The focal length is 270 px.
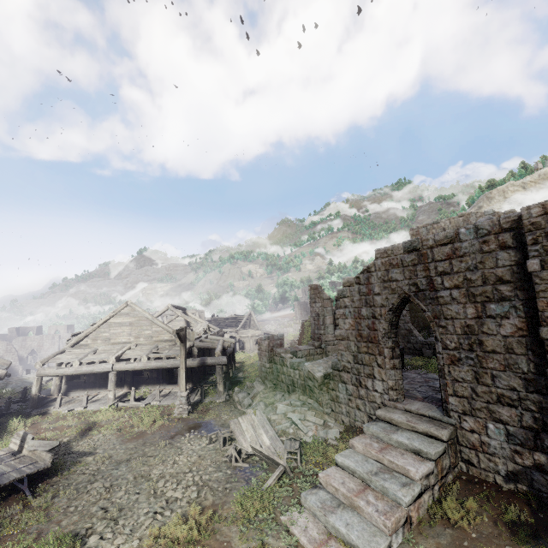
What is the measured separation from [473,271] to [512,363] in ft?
8.72

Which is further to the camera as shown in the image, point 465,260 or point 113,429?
point 113,429

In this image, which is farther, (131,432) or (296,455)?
(131,432)

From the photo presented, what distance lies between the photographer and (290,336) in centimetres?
5362

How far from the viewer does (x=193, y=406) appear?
1645cm

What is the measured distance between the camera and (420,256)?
957 cm

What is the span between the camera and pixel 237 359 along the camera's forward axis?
2961 centimetres

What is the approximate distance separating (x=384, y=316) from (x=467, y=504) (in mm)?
5643

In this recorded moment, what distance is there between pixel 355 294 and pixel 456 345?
13.7 ft

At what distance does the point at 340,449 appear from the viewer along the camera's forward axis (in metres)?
10.3

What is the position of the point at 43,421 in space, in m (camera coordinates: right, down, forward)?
(-12.72, 8.14, 15.11)

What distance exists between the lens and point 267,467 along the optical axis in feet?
31.7

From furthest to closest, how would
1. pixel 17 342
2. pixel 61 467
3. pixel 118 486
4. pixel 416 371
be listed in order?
pixel 17 342 → pixel 416 371 → pixel 61 467 → pixel 118 486

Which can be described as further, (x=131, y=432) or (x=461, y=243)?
(x=131, y=432)

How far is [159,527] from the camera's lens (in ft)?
23.5

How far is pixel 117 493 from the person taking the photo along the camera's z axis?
28.5 feet

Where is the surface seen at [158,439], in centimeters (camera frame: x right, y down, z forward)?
(-516, 743, 1228)

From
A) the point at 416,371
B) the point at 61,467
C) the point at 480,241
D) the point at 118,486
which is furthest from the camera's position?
the point at 416,371

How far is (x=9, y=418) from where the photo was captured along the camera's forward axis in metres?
15.7

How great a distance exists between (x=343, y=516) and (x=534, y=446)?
5182 mm

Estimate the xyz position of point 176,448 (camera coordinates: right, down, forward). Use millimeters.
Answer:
(-4021, 7209, 11336)

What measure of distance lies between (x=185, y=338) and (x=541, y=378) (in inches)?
578

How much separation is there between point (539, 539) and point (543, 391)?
312 centimetres
